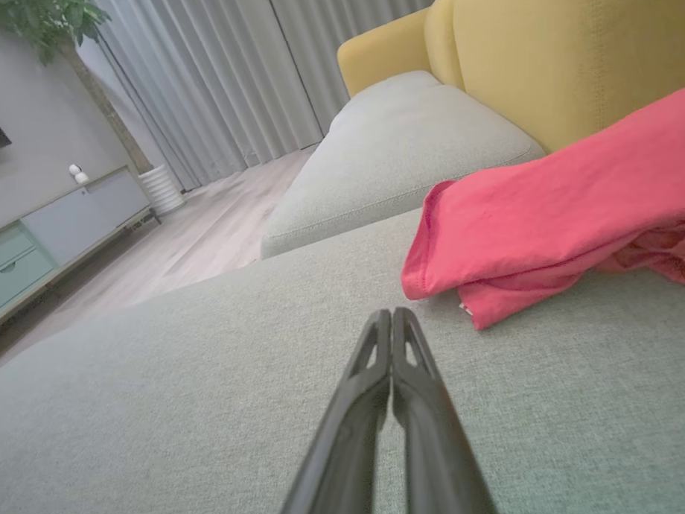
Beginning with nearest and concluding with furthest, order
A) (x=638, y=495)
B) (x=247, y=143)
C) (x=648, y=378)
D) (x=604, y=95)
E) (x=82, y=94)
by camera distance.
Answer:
(x=638, y=495) < (x=648, y=378) < (x=604, y=95) < (x=82, y=94) < (x=247, y=143)

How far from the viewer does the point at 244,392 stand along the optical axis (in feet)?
0.840

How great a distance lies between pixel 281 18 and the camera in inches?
137.23

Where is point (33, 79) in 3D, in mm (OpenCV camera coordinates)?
(-2239, -1285, 2947)

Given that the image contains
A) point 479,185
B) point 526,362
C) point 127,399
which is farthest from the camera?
point 127,399

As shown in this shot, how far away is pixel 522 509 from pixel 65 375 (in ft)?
1.520

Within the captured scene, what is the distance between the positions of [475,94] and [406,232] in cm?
106.2

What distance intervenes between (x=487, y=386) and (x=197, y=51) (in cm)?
425.4

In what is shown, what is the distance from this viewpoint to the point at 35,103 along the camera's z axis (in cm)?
291.4

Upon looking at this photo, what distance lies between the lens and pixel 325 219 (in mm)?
680

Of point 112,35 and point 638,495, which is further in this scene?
point 112,35

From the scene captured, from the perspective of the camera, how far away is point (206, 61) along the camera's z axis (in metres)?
3.725

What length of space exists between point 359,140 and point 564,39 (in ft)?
1.820

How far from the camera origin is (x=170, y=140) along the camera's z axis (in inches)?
162.15

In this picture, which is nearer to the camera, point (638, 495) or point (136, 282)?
point (638, 495)

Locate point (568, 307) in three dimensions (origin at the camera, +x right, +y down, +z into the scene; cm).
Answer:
(13.6, 3.0, 20.5)

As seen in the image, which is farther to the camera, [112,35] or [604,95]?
[112,35]

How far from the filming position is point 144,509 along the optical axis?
210mm

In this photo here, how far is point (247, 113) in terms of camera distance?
3899 mm

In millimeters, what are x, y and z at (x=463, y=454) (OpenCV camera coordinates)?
(20, 33, 57)

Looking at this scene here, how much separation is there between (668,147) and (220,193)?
351.3 cm

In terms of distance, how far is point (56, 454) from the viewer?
28.8cm

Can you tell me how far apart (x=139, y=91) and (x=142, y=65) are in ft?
0.818
